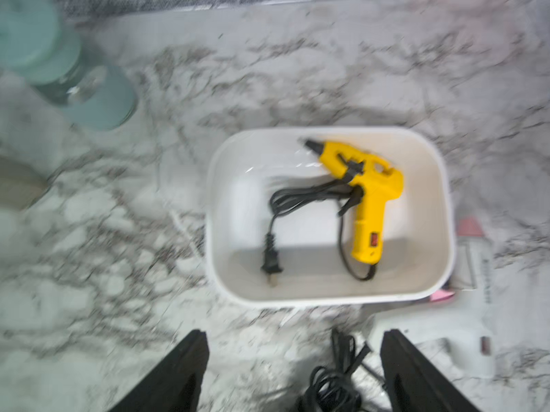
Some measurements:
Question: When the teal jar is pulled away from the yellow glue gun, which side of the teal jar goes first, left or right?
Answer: left

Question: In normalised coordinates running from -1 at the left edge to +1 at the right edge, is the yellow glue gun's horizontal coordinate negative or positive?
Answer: positive

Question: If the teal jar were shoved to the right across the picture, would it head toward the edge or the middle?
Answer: the middle

